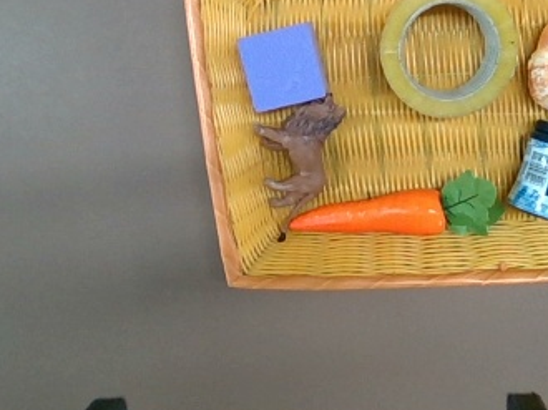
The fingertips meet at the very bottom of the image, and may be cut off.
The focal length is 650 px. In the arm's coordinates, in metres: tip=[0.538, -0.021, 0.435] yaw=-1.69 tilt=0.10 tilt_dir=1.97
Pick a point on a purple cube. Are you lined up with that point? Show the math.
Purple cube: pixel (283, 60)
Spot straight below the gripper: (387, 158)
Gap right in the picture ~ -0.080 m
Gap up in the picture ~ 0.089 m
Picture right, in the arm's axes = (cos(yaw), sin(yaw)) = (cos(-1.69), sin(-1.69)) = (-0.119, -0.993)
Picture up, in the arm's axes = (-sin(yaw), cos(yaw)) = (0.993, -0.119)
Move = gap right * picture right + gap up * picture up = -0.080 * (-0.119, -0.993) + 0.089 * (0.993, -0.119) = (0.098, 0.069) m
New position = tip + move = (0.538, -0.021) + (0.098, 0.069) = (0.636, 0.048) m
Distance to move = sqrt(0.098**2 + 0.069**2) = 0.120 m
Lined up (within 0.02 m)? 0.120 >= 0.02, so no
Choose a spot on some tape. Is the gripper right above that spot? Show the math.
Tape: pixel (497, 68)
Spot straight below the gripper: (387, 158)
Gap right in the picture ~ 0.091 m
Gap up in the picture ~ 0.080 m
Picture right, in the arm's axes = (cos(yaw), sin(yaw)) = (cos(-1.69), sin(-1.69)) = (-0.119, -0.993)
Picture up, in the arm's axes = (-sin(yaw), cos(yaw)) = (0.993, -0.119)
Move = gap right * picture right + gap up * picture up = 0.091 * (-0.119, -0.993) + 0.080 * (0.993, -0.119) = (0.069, -0.100) m
New position = tip + move = (0.538, -0.021) + (0.069, -0.100) = (0.607, -0.121) m
Distance to move = sqrt(0.069**2 + (-0.100)**2) = 0.121 m
Lined up (within 0.02 m)? 0.121 >= 0.02, so no
